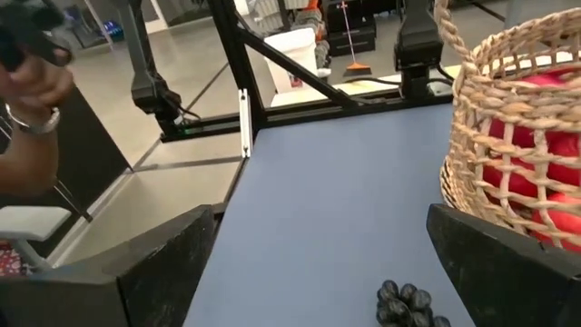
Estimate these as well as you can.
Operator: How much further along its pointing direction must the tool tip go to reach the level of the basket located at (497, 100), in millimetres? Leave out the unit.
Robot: 146
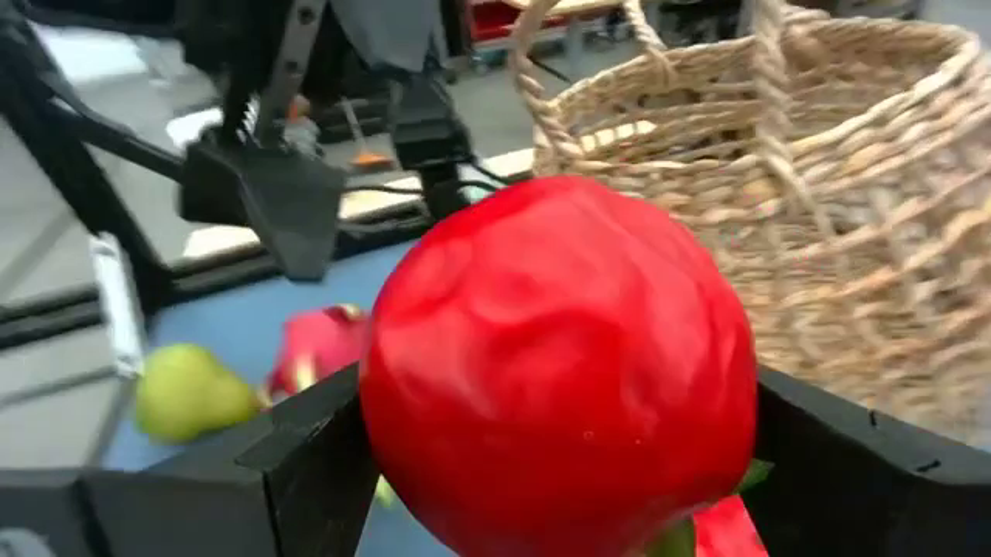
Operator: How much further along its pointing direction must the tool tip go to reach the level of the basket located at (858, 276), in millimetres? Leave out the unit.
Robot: 121
